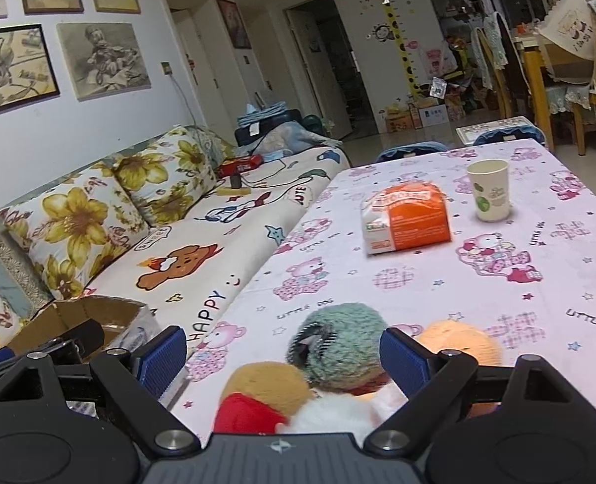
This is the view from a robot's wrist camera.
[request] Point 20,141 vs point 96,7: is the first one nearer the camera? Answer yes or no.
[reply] Yes.
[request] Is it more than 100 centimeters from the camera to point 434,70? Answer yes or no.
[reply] Yes.
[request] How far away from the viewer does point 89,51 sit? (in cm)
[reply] About 146 centimeters.
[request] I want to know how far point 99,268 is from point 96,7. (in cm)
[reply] About 153 centimeters.
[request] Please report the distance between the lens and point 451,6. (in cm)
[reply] About 320 centimeters.
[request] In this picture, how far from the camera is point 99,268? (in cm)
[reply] About 107 centimeters.
